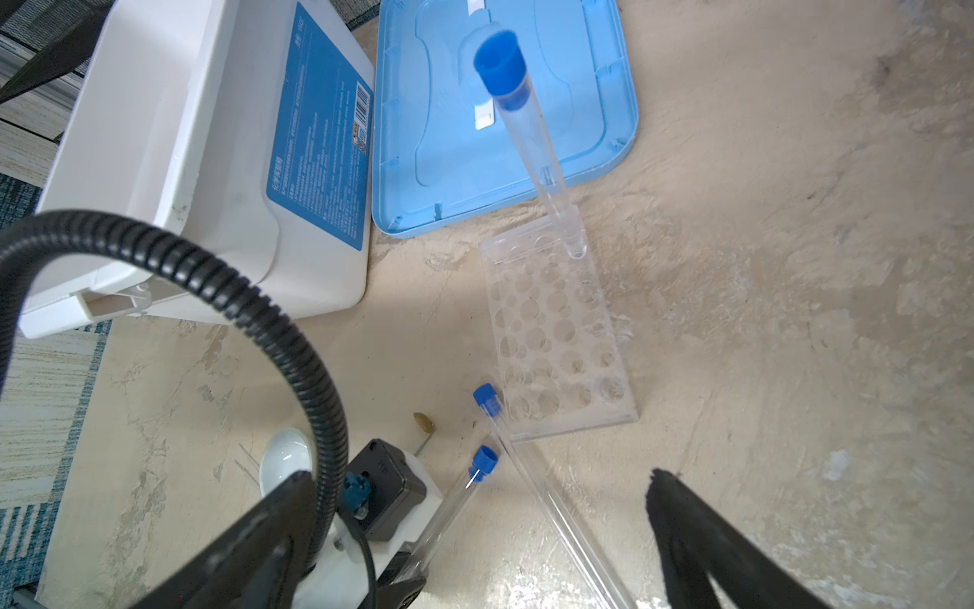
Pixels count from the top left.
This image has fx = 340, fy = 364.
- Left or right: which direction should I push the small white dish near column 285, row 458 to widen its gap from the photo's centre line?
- left
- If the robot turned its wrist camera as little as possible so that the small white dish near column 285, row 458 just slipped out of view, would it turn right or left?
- right
